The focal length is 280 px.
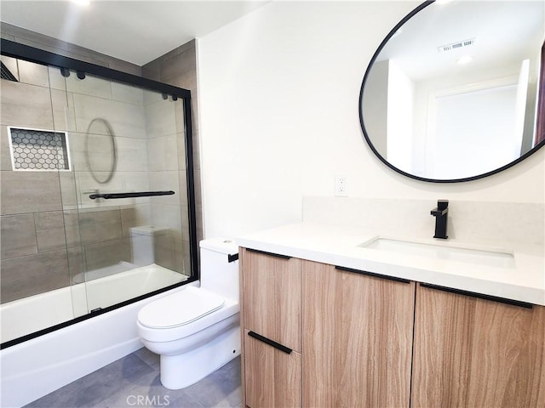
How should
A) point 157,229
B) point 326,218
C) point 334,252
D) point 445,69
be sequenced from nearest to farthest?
point 334,252 → point 445,69 → point 326,218 → point 157,229

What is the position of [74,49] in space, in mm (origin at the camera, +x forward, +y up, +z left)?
(2207, 1239, 1587)

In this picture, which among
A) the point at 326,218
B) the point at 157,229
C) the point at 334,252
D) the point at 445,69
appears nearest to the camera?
the point at 334,252

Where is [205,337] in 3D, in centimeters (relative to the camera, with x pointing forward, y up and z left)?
(152, -74, 37)

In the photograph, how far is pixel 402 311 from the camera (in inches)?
32.5

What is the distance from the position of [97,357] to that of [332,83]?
2.14 metres

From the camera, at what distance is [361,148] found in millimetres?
1424

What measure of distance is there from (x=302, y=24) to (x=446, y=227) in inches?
52.0

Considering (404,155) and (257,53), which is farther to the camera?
(257,53)

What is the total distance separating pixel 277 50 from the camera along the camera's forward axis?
169 centimetres

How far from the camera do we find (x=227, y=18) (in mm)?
1864

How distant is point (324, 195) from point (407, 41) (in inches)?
32.5

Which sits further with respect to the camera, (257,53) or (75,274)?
(75,274)

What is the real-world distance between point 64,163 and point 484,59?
2.57 metres

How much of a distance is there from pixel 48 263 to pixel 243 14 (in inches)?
89.9

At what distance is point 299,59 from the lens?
1.60 m

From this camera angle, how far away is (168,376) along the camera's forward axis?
1.52 metres

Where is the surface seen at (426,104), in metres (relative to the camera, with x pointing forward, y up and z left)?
(1.25, 0.45, -0.70)

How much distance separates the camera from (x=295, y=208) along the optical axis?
5.57 ft

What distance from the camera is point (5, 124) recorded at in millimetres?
1888

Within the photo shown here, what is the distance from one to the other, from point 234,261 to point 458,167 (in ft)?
4.13

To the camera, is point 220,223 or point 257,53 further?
point 220,223

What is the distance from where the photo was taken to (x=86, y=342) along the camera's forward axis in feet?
5.47
